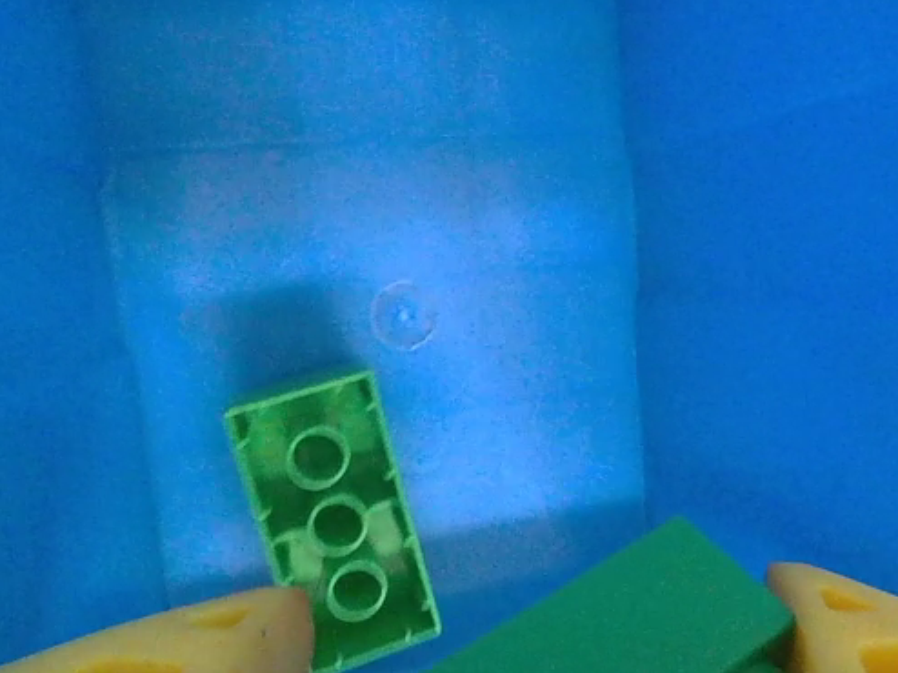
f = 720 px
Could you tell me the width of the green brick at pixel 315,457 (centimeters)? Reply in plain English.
To fit around the green brick at pixel 315,457, the fingers should spread 3.0 cm.
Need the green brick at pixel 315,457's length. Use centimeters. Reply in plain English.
A ruler laid along the green brick at pixel 315,457 would read about 6.2 cm.
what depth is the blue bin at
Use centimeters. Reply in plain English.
Measured from the camera, the blue bin is 16.2 cm away.
